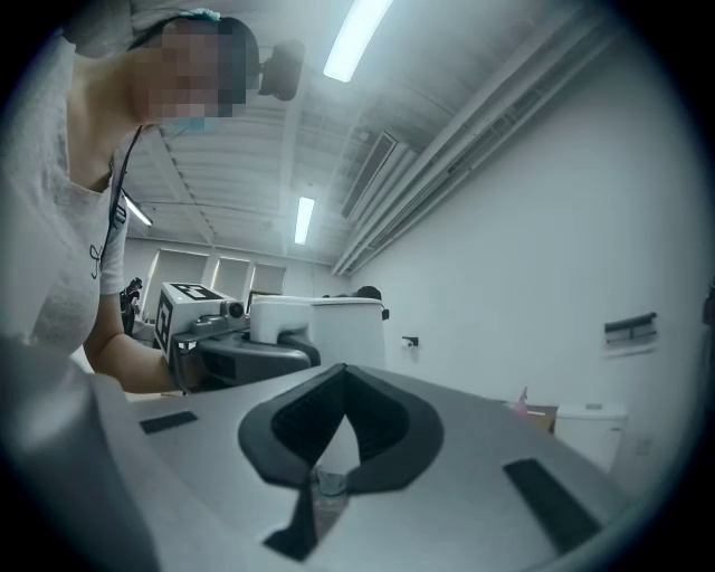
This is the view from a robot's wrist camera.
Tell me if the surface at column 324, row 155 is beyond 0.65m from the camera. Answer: Yes.
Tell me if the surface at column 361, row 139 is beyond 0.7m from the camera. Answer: Yes.
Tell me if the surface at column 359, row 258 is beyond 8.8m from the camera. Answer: No.
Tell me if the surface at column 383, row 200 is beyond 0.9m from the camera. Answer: Yes.
